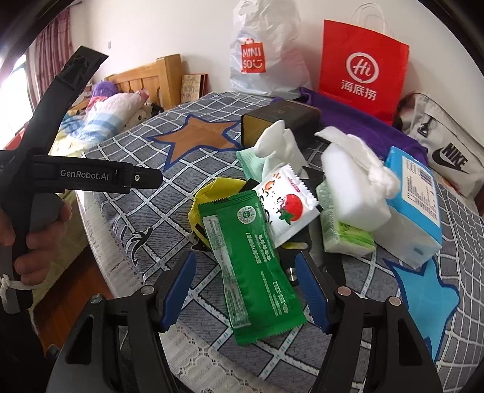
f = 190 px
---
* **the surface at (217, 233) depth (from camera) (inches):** 6.1
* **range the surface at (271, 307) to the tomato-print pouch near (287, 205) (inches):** 3.2
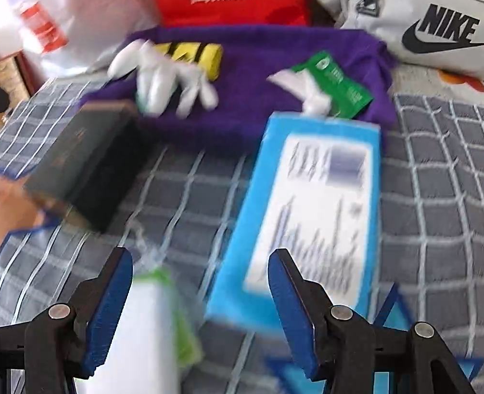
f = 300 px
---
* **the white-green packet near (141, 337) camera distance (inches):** 5.6
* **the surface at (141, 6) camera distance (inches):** 15.5
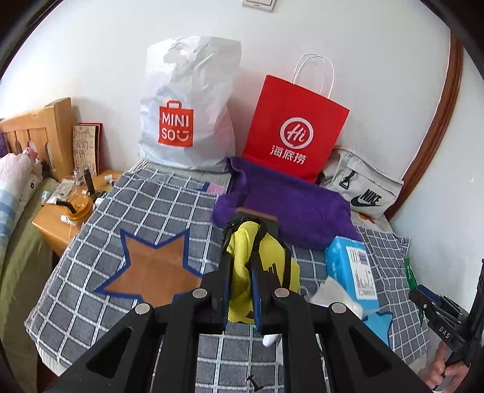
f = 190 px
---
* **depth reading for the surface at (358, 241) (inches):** 13.5
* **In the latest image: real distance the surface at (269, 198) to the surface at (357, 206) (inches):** 12.6
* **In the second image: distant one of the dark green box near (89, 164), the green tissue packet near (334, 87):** green tissue packet
